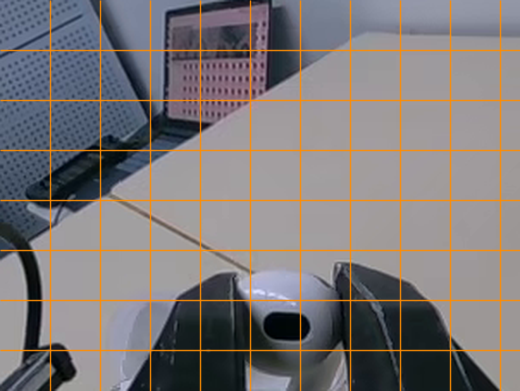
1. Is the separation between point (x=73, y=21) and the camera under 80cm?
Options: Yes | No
No
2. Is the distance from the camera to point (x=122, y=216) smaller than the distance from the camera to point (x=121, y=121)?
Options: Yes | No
Yes
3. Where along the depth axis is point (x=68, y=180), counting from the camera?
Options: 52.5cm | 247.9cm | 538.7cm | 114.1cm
114.1cm
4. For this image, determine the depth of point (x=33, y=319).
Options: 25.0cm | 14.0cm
25.0cm
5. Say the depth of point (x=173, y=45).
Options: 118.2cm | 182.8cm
118.2cm
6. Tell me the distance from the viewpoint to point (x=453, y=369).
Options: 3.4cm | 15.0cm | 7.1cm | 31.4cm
7.1cm
